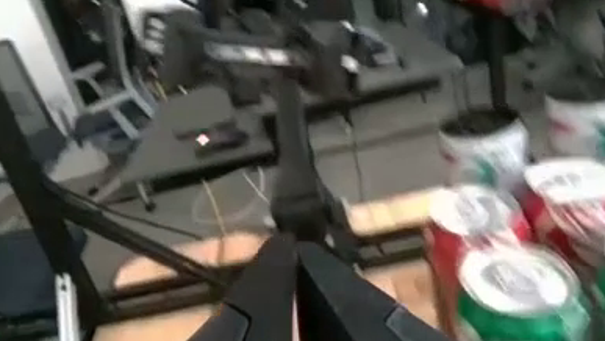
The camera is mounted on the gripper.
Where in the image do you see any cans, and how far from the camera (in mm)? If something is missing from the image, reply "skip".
[572, 235], 328 mm
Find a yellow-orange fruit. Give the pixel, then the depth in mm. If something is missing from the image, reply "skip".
skip
